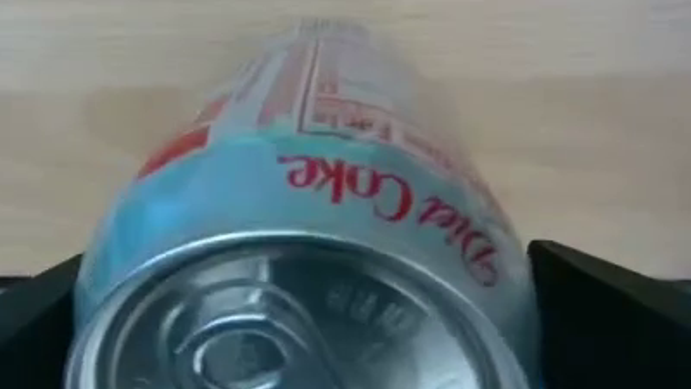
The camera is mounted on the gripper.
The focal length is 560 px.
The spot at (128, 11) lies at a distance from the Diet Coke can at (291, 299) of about 0.130 m.
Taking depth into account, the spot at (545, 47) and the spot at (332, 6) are 0.065 m apart.
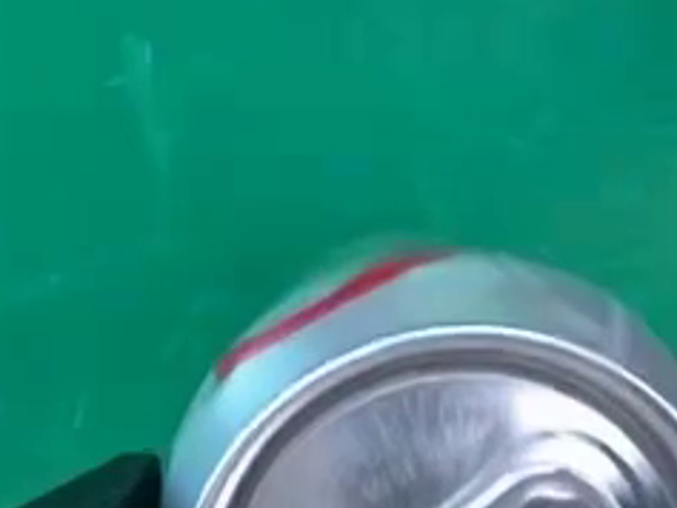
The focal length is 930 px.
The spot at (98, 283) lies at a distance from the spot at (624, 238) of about 0.119 m.
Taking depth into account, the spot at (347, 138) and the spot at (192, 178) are 0.035 m apart.
